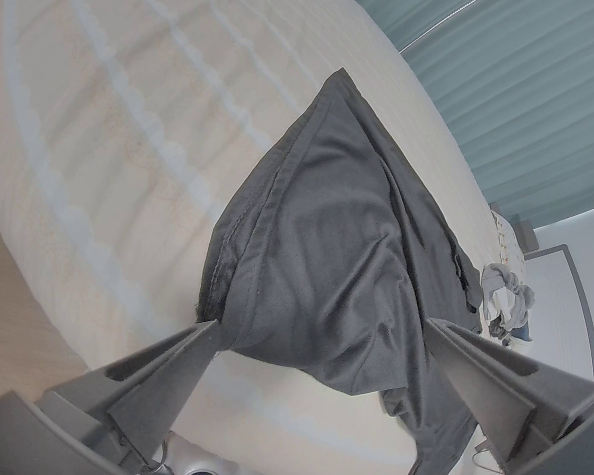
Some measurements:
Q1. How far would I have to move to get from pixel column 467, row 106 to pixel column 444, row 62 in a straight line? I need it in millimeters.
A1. 332 mm

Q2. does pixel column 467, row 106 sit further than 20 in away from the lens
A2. Yes

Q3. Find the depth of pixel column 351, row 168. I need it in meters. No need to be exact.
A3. 0.24 m

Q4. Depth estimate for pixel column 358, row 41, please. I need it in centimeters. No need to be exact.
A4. 47 cm

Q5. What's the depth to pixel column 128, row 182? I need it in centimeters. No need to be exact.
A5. 12 cm

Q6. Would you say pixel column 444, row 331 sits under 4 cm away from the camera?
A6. No

